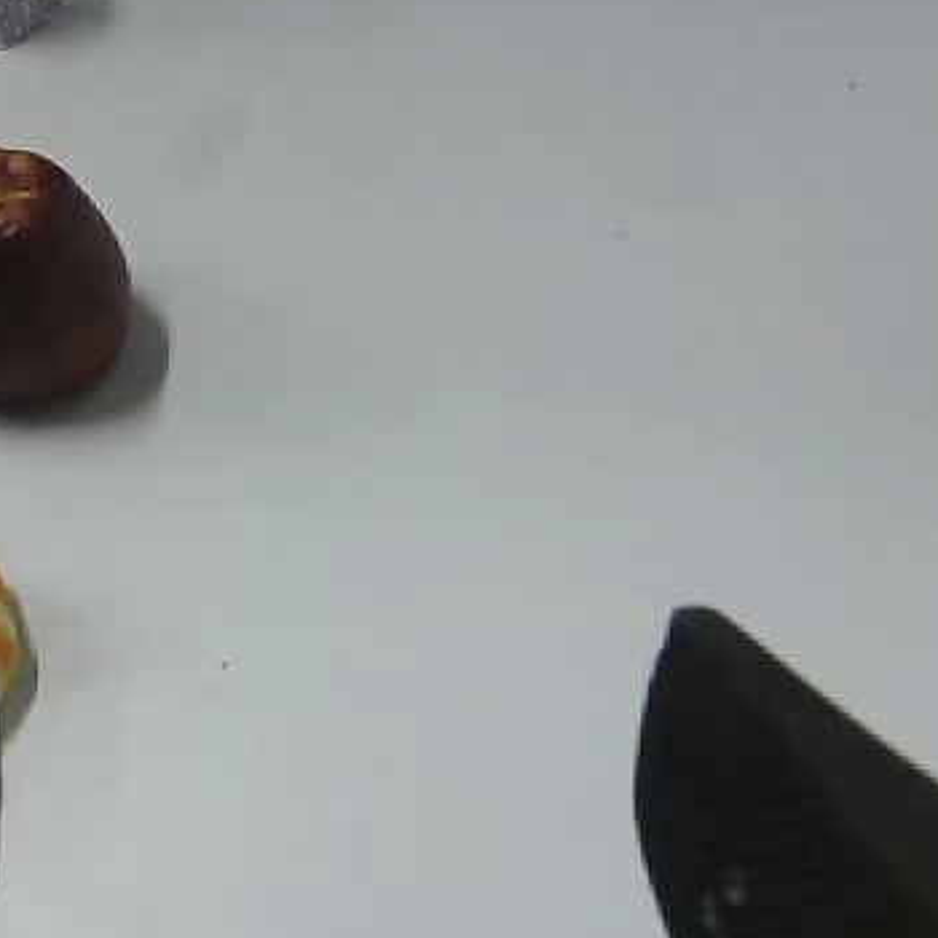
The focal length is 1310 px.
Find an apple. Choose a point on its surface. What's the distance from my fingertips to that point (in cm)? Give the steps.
Where the fingertips would meet: at (322, 725), depth ≈ 12.1 cm
Apple: at (17, 277), depth ≈ 38.5 cm
Forward = object depth - fingertip depth = 38.5 - 12.1 = 26.4 cm
Right of the fingertips ≈ -9.2 cm
Down from the fingertips ≈ -7.6 cm
Straight-line distance = √(forward² + right² + down²) = √(26.4² + (-9.2)² + (-7.6)²) = 29.0 cm
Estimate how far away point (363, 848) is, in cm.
34.0
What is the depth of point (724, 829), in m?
0.103
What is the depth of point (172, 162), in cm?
50.5
